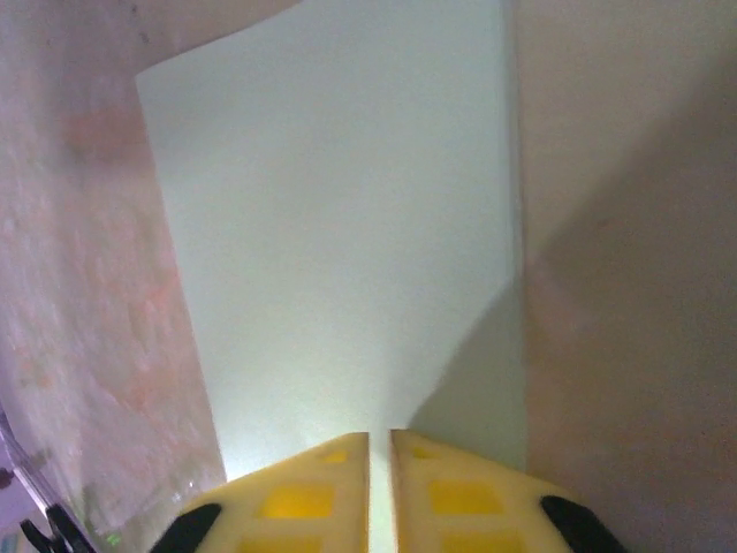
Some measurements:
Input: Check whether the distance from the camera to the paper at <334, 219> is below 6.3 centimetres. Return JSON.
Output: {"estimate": false}
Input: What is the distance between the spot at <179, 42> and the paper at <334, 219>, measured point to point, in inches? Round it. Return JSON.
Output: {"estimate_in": 2}
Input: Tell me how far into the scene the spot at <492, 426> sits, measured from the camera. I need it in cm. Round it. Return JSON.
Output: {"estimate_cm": 8}
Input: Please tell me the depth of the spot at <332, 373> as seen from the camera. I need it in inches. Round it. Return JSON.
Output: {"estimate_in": 4}
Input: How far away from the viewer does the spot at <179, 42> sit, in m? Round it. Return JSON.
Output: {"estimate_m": 0.10}
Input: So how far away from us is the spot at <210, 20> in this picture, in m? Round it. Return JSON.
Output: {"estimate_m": 0.09}
